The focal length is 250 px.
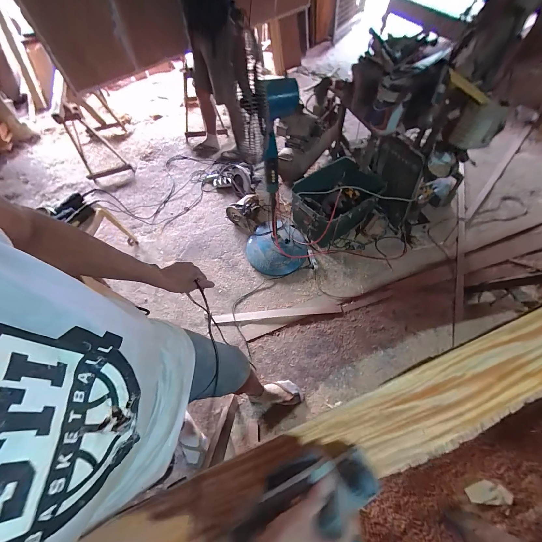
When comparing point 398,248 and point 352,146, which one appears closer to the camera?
point 398,248

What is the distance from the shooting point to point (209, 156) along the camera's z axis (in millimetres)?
2084

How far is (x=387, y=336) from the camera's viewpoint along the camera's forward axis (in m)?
1.32

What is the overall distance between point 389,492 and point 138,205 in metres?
2.17

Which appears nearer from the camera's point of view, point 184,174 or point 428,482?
point 428,482

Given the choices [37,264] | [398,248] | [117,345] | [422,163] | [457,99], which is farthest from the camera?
[398,248]

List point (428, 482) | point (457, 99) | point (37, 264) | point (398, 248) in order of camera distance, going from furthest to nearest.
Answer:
point (398, 248) → point (457, 99) → point (428, 482) → point (37, 264)

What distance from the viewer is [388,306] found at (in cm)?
139.0

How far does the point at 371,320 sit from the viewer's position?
1375 mm

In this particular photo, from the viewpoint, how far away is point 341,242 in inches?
64.02

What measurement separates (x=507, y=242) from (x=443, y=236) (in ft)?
1.18

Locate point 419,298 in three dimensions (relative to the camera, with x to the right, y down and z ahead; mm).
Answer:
(845, 155, 1423)

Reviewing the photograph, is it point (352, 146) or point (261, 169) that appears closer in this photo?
point (352, 146)

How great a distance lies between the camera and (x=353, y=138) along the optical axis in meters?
2.23

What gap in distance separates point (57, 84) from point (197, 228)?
4.196ft

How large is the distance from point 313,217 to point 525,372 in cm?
107.5

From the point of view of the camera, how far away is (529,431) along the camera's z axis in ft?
3.45

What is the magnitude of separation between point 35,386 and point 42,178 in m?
2.73

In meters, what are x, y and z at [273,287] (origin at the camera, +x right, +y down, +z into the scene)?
(0.013, 0.101, 1.510)

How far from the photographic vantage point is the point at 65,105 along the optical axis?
1.62 metres

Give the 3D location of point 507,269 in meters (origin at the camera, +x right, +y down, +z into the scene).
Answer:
(1.411, -0.007, 1.492)

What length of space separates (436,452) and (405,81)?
1536 millimetres

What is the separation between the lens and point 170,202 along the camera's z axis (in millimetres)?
1848
